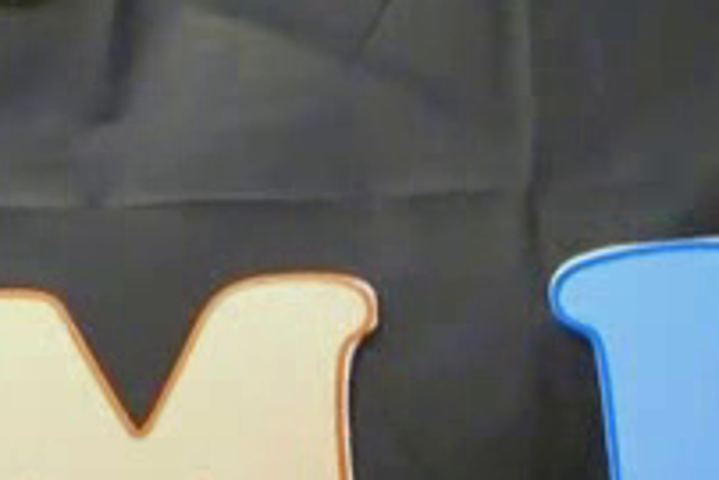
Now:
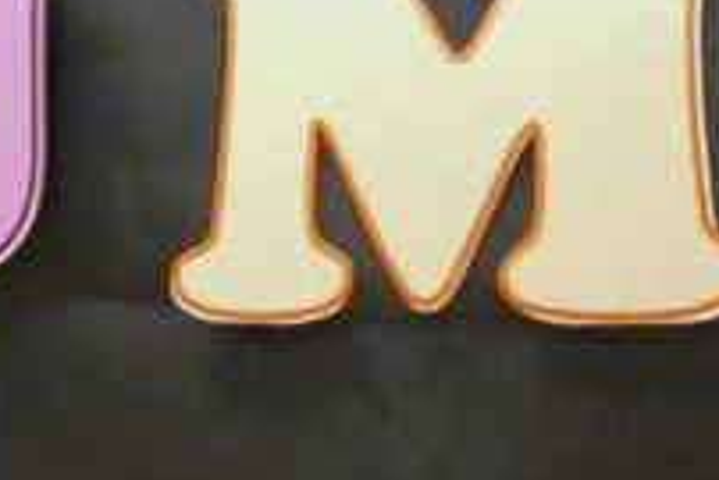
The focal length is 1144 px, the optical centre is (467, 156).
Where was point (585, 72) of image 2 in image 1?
[247, 445]
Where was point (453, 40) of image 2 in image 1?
[134, 418]
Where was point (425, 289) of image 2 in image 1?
out of view
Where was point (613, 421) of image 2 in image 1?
out of view
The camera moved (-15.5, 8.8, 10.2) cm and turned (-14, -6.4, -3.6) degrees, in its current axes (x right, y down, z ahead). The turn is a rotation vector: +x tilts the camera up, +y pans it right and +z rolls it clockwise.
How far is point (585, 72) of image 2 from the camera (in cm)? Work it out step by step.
Match in image 1: (247, 445)
Lens distortion: too large to triangulate
Depth: about 75.6 cm
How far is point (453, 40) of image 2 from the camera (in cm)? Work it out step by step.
Match in image 1: (134, 418)
Lens distortion: too large to triangulate
Depth: about 77.2 cm
